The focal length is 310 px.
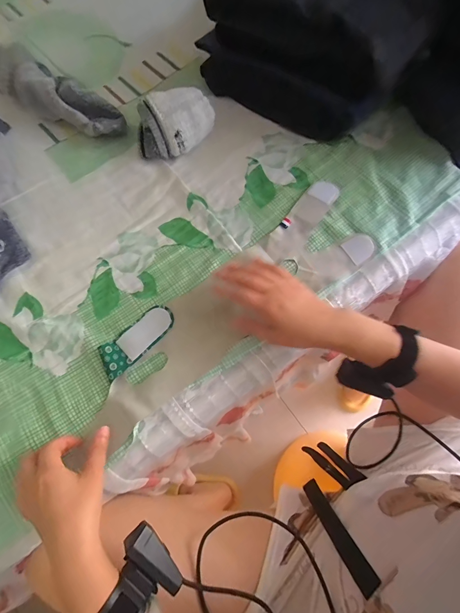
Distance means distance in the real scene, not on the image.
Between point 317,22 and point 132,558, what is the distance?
26.29 inches

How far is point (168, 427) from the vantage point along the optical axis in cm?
39.3

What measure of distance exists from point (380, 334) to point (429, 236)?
0.688 ft

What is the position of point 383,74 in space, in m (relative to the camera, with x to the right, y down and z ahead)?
(0.212, -0.322, 0.424)

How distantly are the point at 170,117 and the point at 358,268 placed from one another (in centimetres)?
36.3

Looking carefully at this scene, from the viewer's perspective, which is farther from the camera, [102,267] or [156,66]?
[156,66]

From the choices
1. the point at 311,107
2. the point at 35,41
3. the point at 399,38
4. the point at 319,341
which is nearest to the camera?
the point at 319,341

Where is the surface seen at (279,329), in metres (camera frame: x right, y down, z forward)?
(0.059, 0.027, 0.360)

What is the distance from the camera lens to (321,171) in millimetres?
488

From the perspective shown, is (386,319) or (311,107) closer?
(311,107)

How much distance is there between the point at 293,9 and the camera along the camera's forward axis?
40.6cm

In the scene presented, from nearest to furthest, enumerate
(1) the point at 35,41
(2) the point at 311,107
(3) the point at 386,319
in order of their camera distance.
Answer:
(2) the point at 311,107 → (3) the point at 386,319 → (1) the point at 35,41

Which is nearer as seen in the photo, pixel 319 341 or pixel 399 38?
pixel 319 341

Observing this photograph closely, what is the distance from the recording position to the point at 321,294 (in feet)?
1.424

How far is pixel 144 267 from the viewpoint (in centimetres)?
46.3

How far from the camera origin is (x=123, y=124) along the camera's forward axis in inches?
20.69

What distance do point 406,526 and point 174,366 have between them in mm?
317

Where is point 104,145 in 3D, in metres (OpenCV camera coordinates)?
(-0.220, -0.282, 0.535)

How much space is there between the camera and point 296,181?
0.485 m

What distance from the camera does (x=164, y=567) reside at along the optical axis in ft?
1.042

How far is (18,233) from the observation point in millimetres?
471

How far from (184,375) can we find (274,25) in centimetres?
50.3

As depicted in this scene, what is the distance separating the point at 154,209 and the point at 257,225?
0.563 feet
